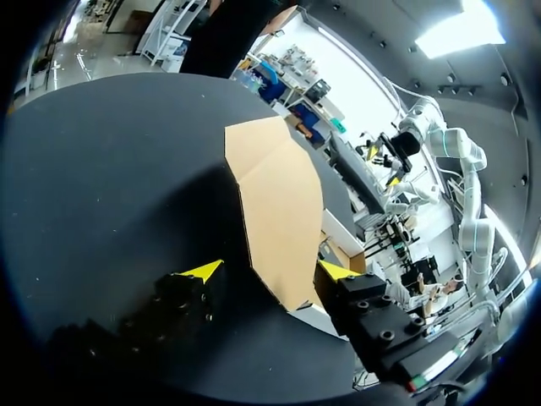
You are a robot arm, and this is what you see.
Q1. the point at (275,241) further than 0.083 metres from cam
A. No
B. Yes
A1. B

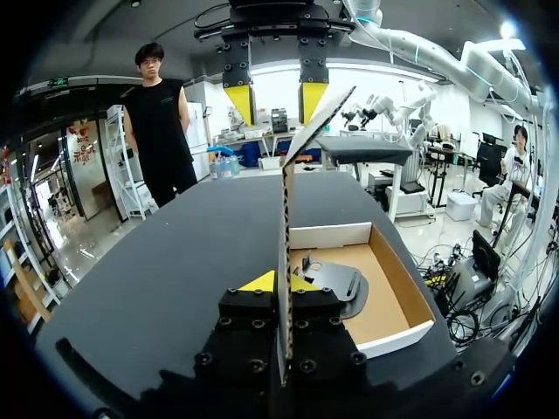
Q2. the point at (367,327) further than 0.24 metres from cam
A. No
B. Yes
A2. A

